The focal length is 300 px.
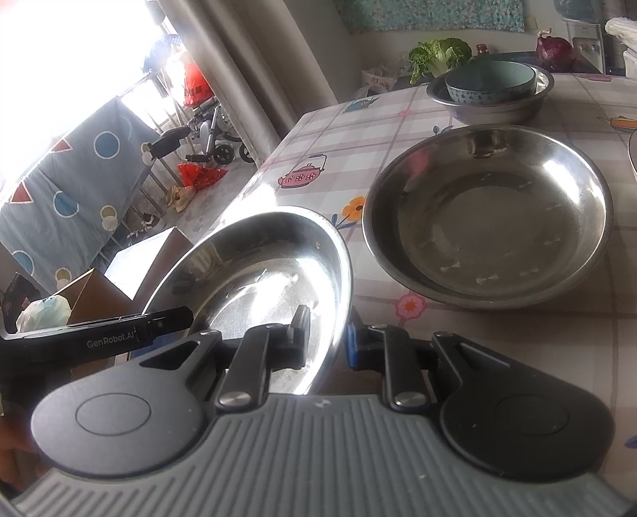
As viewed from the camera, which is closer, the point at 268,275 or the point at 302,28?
the point at 268,275

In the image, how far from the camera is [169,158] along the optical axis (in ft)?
7.212

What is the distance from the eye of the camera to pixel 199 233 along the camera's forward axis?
1617mm

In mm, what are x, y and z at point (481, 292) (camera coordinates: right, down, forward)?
(106, 34, 175)

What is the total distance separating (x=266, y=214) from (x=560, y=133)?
32.1 cm

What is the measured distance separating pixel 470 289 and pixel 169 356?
180 mm

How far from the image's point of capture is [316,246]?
18.7 centimetres

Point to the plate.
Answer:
[271, 271]

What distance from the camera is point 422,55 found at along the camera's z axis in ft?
1.795

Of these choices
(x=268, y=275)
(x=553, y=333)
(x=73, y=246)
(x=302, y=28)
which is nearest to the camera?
(x=553, y=333)

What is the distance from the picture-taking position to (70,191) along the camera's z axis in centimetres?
150.8

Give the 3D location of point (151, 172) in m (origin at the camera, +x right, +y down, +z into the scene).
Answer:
(-1.428, -0.579, 2.143)

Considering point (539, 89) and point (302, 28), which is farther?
point (302, 28)

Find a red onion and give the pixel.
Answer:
(555, 48)

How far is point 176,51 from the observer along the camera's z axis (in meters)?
1.989

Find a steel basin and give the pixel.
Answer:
[495, 109]

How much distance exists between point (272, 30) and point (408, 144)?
159.3cm

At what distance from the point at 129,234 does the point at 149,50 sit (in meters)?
1.471

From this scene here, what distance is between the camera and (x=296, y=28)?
53.68 inches

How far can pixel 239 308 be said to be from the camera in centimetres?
20.5

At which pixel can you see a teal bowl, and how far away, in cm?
(490, 82), 29.4 cm
